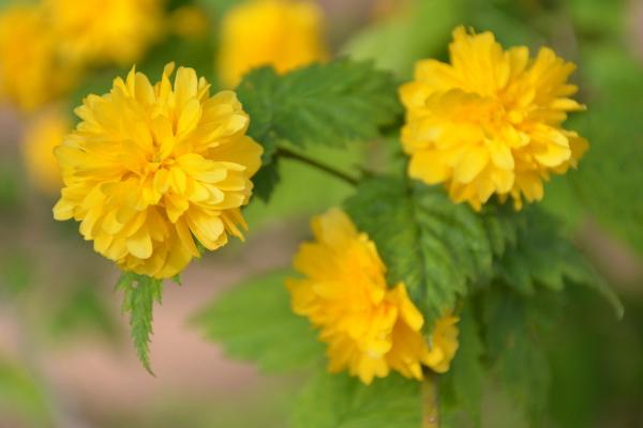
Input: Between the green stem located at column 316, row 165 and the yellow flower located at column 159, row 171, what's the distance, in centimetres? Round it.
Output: It's about 6 centimetres.
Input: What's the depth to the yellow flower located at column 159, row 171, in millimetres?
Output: Maybe 316 millimetres.
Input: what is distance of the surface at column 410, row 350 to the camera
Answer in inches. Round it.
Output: Somewhere near 14 inches.
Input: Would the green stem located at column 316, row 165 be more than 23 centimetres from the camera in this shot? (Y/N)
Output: Y
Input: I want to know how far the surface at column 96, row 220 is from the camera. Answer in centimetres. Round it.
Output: I'd estimate 31 centimetres.
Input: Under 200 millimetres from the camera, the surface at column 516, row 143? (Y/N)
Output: N
